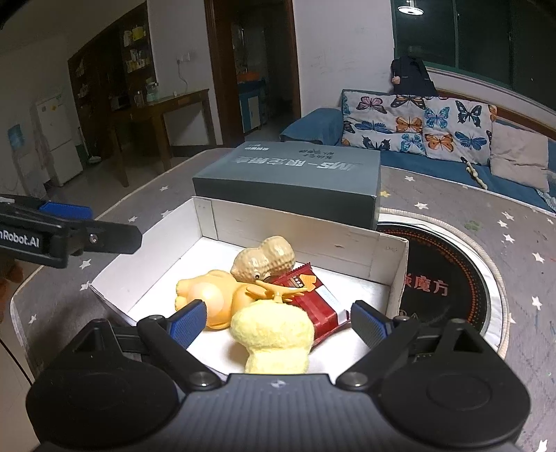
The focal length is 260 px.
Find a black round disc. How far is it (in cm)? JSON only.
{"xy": [448, 282], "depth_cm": 26.0}
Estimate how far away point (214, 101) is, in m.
2.236
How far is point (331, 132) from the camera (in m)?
1.462
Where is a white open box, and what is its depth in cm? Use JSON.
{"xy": [209, 223], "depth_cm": 34.1}
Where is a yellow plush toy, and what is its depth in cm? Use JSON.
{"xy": [273, 336], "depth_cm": 16.9}
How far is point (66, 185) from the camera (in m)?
2.891
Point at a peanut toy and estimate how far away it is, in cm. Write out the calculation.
Pixel: (266, 257)
Edge pixels: (255, 247), (268, 277)
Span in the image = √((268 − 255)² + (277 − 247)²) = 33 px
Actual span ≈ 3.4 cm
Distance from the camera = focal length × actual span ÷ span in the image = 260 × 3.4 ÷ 33 = 26.8 cm
